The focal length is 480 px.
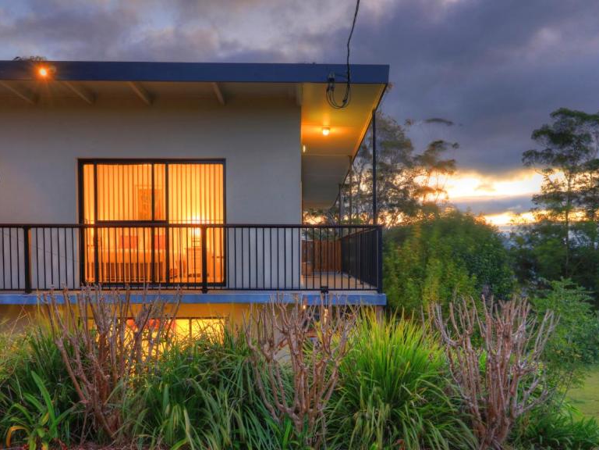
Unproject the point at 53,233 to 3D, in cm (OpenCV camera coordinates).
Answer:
(-401, 15, 794)

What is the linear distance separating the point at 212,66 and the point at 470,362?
17.7 ft

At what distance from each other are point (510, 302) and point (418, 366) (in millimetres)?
794

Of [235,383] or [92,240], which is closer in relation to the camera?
[235,383]

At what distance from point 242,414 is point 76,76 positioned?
5.67m

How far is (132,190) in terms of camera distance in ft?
28.5

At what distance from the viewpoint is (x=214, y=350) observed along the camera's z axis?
366 cm

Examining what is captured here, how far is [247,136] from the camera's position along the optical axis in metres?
7.94

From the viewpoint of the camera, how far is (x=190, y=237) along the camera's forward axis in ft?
29.5

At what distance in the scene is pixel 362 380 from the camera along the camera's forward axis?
337 cm

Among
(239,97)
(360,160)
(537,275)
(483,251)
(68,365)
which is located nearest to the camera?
(68,365)

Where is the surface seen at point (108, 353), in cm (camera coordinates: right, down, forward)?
(-133, 90, 339)

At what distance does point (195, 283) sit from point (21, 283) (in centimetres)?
307

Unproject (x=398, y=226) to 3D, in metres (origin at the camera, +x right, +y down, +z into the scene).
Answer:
(5.85, 0.07, 28.06)

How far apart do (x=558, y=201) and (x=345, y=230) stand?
15484 millimetres

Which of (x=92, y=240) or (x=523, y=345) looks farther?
(x=92, y=240)

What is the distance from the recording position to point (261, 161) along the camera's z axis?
26.0ft

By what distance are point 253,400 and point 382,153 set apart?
28392 millimetres

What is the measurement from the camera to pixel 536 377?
3.59 metres

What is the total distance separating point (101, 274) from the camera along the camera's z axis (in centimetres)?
825

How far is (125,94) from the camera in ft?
25.9

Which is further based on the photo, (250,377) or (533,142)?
(533,142)

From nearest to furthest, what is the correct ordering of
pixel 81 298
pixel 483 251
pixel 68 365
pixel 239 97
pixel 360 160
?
pixel 68 365 < pixel 81 298 < pixel 239 97 < pixel 483 251 < pixel 360 160
